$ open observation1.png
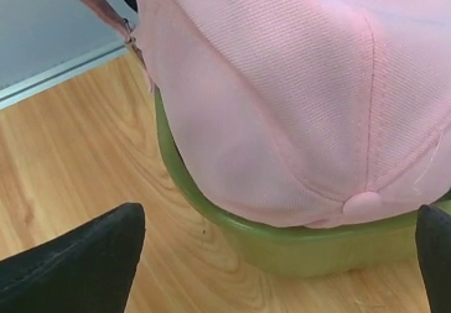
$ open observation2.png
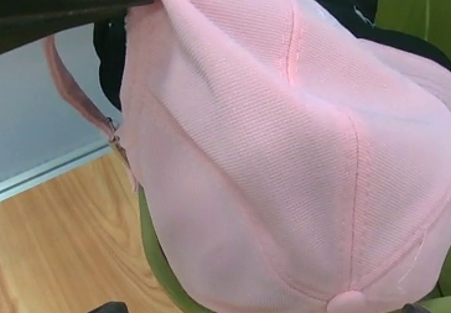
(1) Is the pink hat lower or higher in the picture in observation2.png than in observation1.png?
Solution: lower
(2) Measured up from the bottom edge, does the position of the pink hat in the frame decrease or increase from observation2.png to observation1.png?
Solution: increase
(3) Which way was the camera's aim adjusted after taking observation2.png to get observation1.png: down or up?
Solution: down
